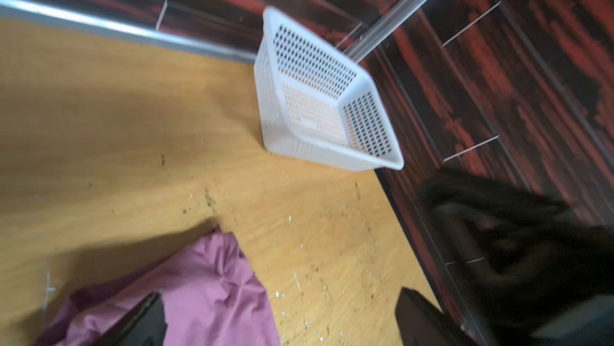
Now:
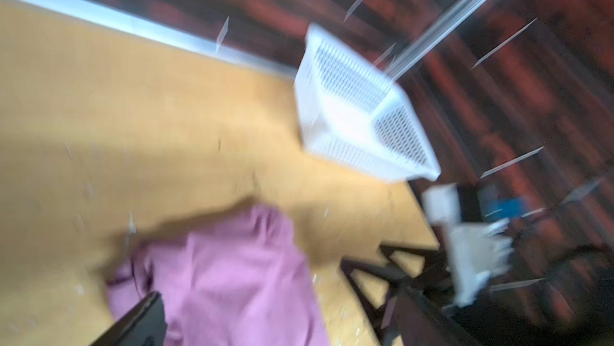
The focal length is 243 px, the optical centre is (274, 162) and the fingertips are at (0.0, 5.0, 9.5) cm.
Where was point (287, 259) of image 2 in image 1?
[244, 291]
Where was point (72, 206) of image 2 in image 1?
out of view
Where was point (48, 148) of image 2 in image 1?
out of view
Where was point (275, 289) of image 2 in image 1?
[232, 326]
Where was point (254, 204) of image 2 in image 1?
[207, 237]
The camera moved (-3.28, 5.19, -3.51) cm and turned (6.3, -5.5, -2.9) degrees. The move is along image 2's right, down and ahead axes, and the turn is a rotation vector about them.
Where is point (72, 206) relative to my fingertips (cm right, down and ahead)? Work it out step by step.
In image 1: out of view, so can't triangulate
Depth by eye ≈ 22.6 cm
Right of the camera ≈ -18.9 cm
Down from the camera ≈ 3.8 cm
Offset = (right, down, depth) - fingertips = (-18.9, 3.8, 22.6) - (0.0, 5.0, 9.5) = (-18.9, -1.2, 13.1) cm
Between the fingers? no
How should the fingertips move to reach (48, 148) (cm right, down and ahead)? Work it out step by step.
In image 1: out of view, so can't triangulate
Depth by eye ≈ 23.5 cm
Right of the camera ≈ -22.0 cm
Down from the camera ≈ -1.3 cm
Offset = (right, down, depth) - fingertips = (-22.0, -1.3, 23.5) - (0.0, 5.0, 9.5) = (-22.0, -6.3, 14.0) cm
Between the fingers? no
